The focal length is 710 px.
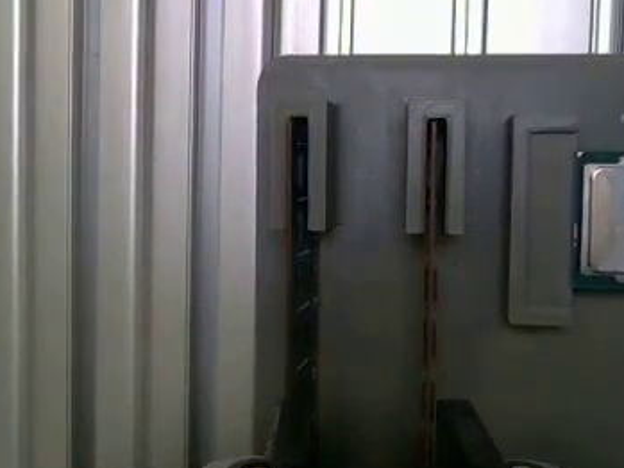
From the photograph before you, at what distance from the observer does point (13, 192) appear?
0.23 metres

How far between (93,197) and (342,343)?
91 mm

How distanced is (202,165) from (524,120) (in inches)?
3.80

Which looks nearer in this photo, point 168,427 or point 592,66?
point 592,66

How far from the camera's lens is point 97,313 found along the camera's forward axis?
8.99 inches

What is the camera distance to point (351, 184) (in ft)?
0.68

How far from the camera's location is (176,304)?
224 millimetres

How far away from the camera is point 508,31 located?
201 millimetres

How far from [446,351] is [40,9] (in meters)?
0.16

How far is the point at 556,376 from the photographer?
203 mm

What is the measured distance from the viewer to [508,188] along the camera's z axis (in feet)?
0.65

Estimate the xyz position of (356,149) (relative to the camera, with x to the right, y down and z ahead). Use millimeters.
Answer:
(13, -25, 204)

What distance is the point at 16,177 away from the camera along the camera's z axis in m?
0.23

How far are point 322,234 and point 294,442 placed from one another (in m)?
0.09

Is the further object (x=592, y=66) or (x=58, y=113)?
(x=58, y=113)

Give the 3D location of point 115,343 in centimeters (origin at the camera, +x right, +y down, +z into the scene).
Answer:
(-6.3, 3.5, 22.8)

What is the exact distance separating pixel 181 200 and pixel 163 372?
0.06 metres

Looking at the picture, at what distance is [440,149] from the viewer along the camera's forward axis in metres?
0.18

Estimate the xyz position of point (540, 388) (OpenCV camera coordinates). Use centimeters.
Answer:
(6.6, 4.4, 20.4)

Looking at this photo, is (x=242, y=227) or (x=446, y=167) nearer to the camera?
(x=446, y=167)

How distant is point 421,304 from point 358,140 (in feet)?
0.17
